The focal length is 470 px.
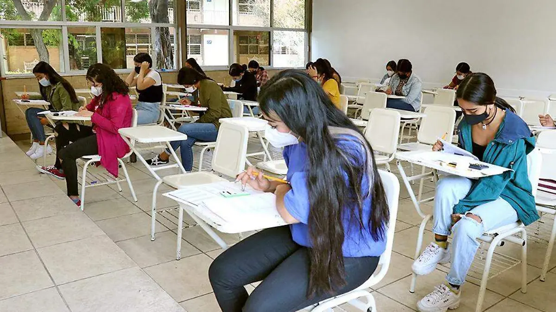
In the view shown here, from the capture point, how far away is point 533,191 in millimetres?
2430

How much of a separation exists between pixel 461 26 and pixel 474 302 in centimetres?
682

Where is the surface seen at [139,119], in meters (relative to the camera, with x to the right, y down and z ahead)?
(-1.58, -0.41, 5.41)

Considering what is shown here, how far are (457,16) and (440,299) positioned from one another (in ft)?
23.2

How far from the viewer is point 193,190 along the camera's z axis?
1.85 metres

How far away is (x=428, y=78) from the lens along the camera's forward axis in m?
8.88

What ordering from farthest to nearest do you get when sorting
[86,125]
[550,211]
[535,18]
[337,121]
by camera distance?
[535,18] → [86,125] → [550,211] → [337,121]

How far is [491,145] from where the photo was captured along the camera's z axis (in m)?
2.51

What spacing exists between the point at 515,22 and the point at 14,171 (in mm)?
7331

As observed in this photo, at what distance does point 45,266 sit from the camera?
2660 millimetres

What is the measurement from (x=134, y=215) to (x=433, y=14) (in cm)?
698

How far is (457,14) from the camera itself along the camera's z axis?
8.28 metres

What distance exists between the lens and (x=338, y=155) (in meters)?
1.45

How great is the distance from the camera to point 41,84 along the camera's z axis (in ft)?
18.0

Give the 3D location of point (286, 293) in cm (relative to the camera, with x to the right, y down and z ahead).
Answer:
(3, 43, 149)

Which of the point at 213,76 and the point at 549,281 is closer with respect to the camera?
the point at 549,281

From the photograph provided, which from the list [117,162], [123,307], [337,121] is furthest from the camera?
[117,162]

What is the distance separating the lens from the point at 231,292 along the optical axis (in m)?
1.68

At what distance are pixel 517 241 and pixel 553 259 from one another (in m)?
0.85

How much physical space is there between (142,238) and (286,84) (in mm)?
2242

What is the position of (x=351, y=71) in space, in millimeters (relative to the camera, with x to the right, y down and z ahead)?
(1619, -1853, 10406)

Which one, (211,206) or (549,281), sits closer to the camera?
(211,206)

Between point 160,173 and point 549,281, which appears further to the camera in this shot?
point 160,173
